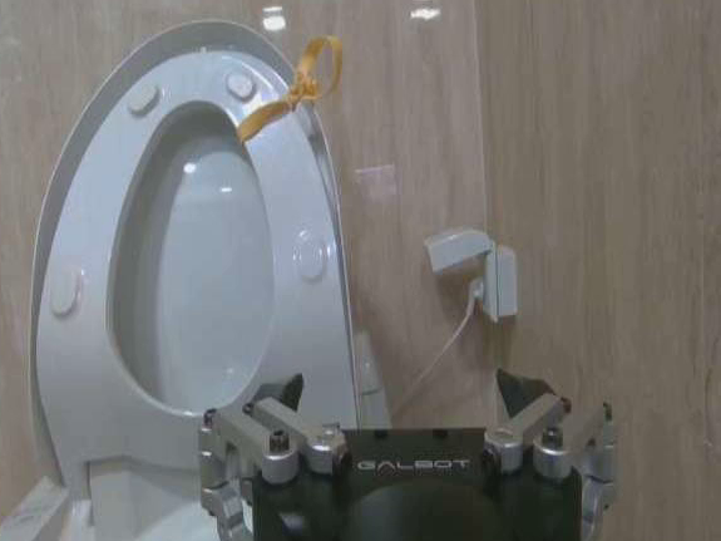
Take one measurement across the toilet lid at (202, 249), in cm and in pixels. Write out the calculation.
Actual size: about 36.7 cm
Endpoints: (36, 266), (340, 236)
Size in pixels = sqrt((340 - 36)^2 + (266 - 236)^2) = 305 px
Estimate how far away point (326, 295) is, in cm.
45.4
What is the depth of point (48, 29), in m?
0.78
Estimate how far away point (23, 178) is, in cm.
77.2
